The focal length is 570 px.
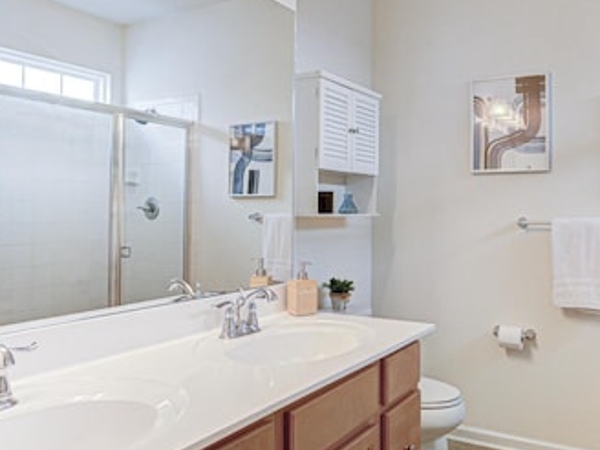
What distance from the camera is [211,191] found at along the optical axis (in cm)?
186

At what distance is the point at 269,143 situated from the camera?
2.08m

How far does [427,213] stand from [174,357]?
1.76 m

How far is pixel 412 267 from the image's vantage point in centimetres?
296

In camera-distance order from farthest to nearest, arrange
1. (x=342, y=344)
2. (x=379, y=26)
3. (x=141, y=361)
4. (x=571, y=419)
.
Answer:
(x=379, y=26), (x=571, y=419), (x=342, y=344), (x=141, y=361)

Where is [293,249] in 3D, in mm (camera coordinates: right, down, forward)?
(-20, 94, 2218)

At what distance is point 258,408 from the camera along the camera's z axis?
3.79 feet

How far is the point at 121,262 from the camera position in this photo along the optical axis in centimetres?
158

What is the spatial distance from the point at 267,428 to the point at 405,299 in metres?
1.90

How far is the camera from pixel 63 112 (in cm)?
142

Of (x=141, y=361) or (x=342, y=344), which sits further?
(x=342, y=344)

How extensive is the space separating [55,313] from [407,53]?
222 centimetres

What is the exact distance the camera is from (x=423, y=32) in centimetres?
289

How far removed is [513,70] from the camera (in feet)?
8.68

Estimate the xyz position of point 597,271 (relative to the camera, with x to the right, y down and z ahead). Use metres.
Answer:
(1.29, 0.20, 2.38)

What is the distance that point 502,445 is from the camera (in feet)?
8.95

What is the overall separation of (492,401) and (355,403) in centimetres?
156

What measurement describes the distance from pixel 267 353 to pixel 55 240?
2.31ft

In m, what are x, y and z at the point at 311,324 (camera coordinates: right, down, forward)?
(0.04, 0.34, 1.93)

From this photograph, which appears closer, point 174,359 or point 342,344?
point 174,359

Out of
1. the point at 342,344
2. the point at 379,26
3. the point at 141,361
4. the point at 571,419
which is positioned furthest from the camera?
the point at 379,26

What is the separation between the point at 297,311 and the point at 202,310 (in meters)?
0.39

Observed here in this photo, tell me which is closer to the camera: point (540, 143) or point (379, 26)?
point (540, 143)
